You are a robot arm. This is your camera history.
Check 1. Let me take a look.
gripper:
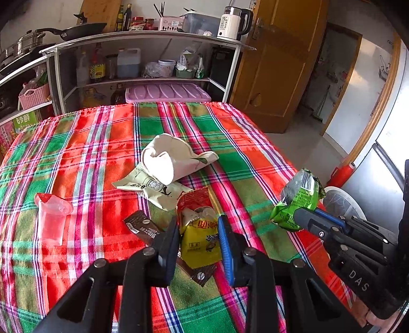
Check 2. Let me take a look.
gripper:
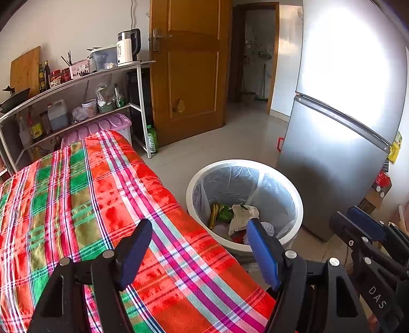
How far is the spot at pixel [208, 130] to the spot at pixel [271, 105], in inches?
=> 53.2
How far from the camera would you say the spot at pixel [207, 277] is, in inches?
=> 5.7
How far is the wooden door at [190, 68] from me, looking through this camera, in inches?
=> 45.6
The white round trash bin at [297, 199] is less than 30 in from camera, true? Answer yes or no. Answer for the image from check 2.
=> Yes.
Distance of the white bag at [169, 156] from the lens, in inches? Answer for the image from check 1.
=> 6.3
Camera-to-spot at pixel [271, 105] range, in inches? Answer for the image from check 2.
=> 90.6
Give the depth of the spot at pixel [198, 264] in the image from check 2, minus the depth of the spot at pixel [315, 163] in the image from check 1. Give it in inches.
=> -48.2
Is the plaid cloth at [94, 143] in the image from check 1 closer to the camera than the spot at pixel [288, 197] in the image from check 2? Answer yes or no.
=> Yes.
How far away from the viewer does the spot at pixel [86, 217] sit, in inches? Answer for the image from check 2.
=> 7.6
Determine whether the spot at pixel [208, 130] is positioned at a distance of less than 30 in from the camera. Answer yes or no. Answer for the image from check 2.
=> No.
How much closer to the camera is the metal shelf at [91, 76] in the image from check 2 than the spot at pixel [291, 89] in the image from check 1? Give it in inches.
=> 21.3
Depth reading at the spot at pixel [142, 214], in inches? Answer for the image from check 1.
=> 5.9
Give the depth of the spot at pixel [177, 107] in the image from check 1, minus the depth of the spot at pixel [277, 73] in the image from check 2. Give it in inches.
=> -64.4
